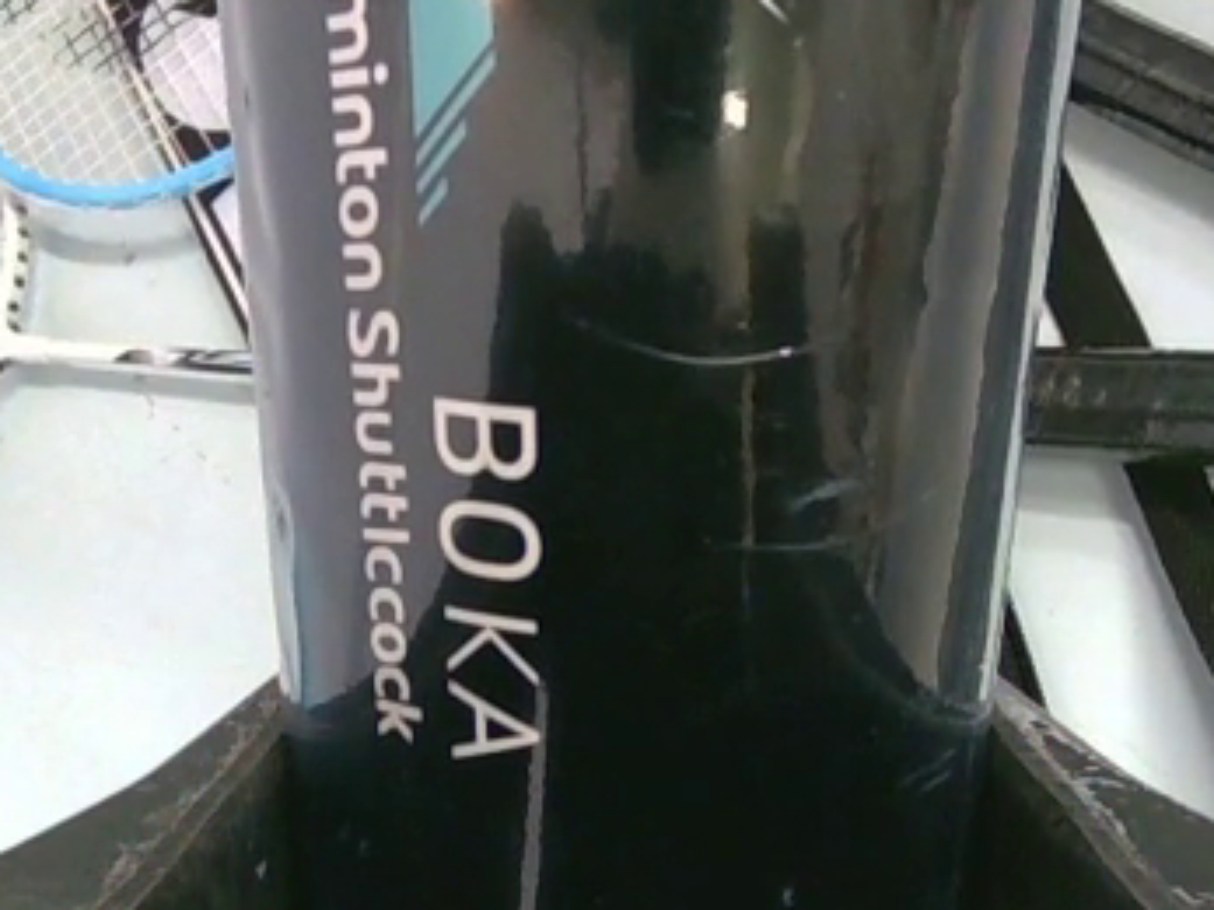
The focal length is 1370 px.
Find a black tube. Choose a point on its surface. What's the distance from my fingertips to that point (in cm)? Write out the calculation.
Where the fingertips would meet: at (649, 701), depth ≈ 14.9 cm
Black tube: at (641, 162), depth ≈ 8.2 cm
Ahead = object depth − fingertip depth = 8.2 − 14.9 = -6.7 cm
Right of the fingertips ≈ 0.0 cm
Down from the fingertips ≈ -4.0 cm
Straight-line distance = √(ahead² + right² + down²) = √((-6.7)² + 0.0² + (-4.0)²) = 7.8 cm
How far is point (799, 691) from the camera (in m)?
0.098
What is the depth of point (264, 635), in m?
0.403
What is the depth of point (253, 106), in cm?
9.3
